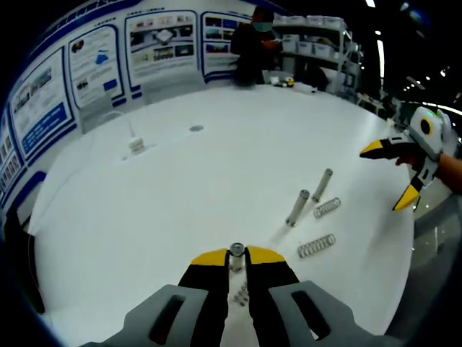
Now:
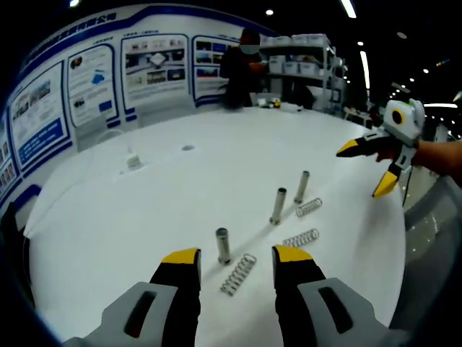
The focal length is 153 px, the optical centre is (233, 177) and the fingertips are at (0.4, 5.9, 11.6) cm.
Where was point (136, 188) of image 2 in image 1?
[139, 176]
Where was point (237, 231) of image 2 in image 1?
[251, 231]
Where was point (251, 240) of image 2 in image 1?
[266, 243]
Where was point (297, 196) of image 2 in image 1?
[316, 194]
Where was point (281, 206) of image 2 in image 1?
[301, 209]
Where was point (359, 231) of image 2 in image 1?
[372, 238]
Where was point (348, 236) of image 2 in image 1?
[363, 244]
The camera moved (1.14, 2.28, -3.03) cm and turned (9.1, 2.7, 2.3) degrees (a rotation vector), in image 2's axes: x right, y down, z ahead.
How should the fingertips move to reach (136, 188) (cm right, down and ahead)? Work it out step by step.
In image 1: (139, 176)
Lens distortion: too large to triangulate
Depth by eye ≈ 28.0 cm
Right of the camera ≈ -20.8 cm
Down from the camera ≈ 2.4 cm
From the fingertips = (right, down, depth) − fingertips = (-20.8, 2.4, 28.0) − (0.4, 5.9, 11.6) = (-21.2, -3.5, 16.4) cm
Between the fingers? no
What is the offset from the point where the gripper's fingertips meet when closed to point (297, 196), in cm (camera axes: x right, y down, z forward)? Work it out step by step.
In image 1: (316, 194)
Lens distortion: large, but it has little effect on this depth
Without the rotation = (316, 194) rotated by (-9.1, -2.7, -2.3) degrees = (310, 215)
Parallax in y = 215 − 196 = 19 px
Pixels from centre = 215 − 177 = 38 px
Depth = (focal length × move down − pixels from centre × move ahead) / parallax = (153 × 2.28 − 38 × (-3.03)) / 19 = (348.84 − (-115.14)) / 19 = 463.98 / 19 = 24.4 cm
Right of the camera ≈ 11.0 cm
Down from the camera ≈ 3.2 cm
From the fingertips = (right, down, depth) − fingertips = (11.0, 3.2, 24.4) − (0.4, 5.9, 11.6) = (10.6, -2.7, 12.8) cm
Between the fingers? no
